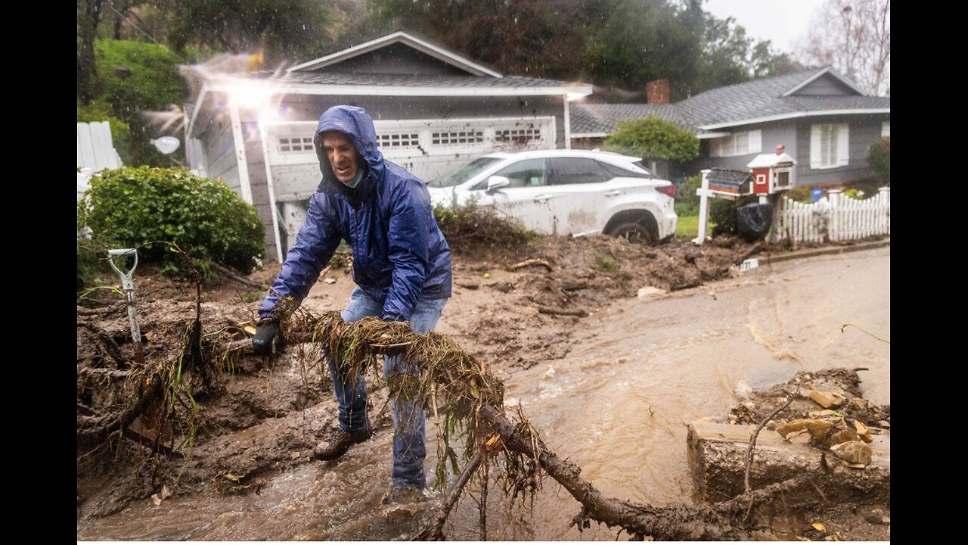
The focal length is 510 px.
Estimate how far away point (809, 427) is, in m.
2.25
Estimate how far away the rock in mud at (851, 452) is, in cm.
212.9
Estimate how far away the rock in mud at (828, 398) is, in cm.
284.6
